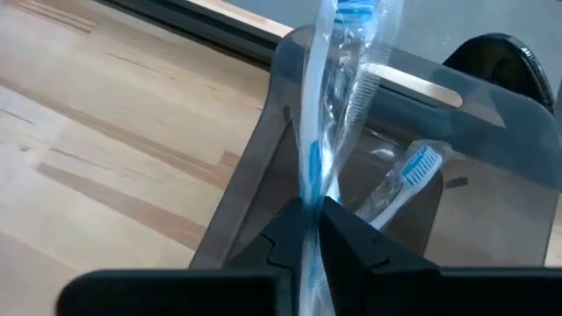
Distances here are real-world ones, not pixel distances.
Please compute the straight-line distance between the point at (x=14, y=183) and the point at (x=427, y=94).
=> 278 mm
Find the depth of the point at (x=61, y=119).
=> 209 mm
Where along the depth axis is the point at (x=427, y=94), counting from the camera?
=> 155 mm
What's the range from the camera to the point at (x=511, y=149)?
=> 160 mm
Could you estimate how far the point at (x=407, y=75) is from the camera?
=> 148 mm
